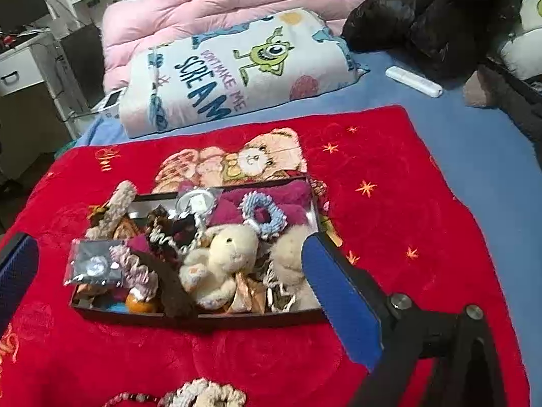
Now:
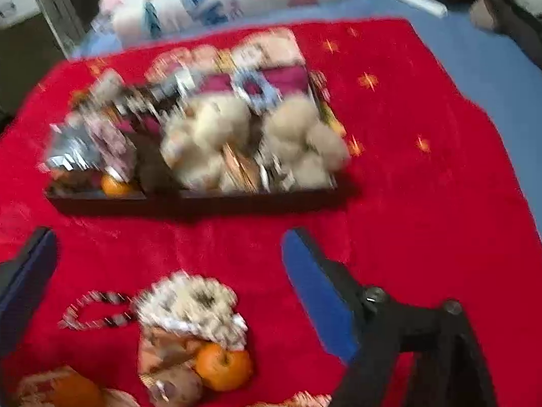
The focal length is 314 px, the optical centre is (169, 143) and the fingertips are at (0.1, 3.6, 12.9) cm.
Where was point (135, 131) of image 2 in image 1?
[155, 255]
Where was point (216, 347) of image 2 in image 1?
out of view
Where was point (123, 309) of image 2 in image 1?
out of view
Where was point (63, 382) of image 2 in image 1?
out of view
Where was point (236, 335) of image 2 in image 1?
out of view
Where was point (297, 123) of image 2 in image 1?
[300, 255]
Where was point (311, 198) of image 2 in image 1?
[310, 315]
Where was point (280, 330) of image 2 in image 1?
out of view
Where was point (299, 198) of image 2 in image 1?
[300, 316]
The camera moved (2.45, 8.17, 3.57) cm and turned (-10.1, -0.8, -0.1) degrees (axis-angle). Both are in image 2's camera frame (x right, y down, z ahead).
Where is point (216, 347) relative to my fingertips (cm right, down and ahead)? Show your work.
In image 1: out of view, so can't triangulate
Depth ≈ 18.2 cm
Right of the camera ≈ 3.2 cm
Down from the camera ≈ 14.1 cm
Offset = (right, down, depth) - fingertips = (3.2, 14.1, 18.2) - (0.1, 3.6, 12.9) = (3.1, 10.5, 5.3) cm
Would closing now pinch that exact spot? no
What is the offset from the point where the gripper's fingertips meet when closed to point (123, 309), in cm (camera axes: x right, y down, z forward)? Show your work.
In image 1: out of view, so can't triangulate
Depth ≈ 25.1 cm
Right of the camera ≈ -4.1 cm
Down from the camera ≈ 14.8 cm
Offset = (right, down, depth) - fingertips = (-4.1, 14.8, 25.1) - (0.1, 3.6, 12.9) = (-4.2, 11.2, 12.2) cm
Would closing now pinch that exact spot? no
